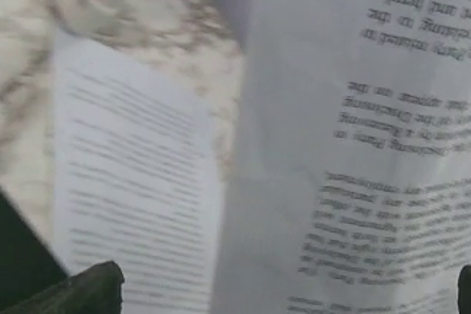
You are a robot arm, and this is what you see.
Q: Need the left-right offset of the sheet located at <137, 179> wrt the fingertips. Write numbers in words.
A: Left by sixteen centimetres
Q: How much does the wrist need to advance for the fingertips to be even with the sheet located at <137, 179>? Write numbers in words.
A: Twenty-eight centimetres
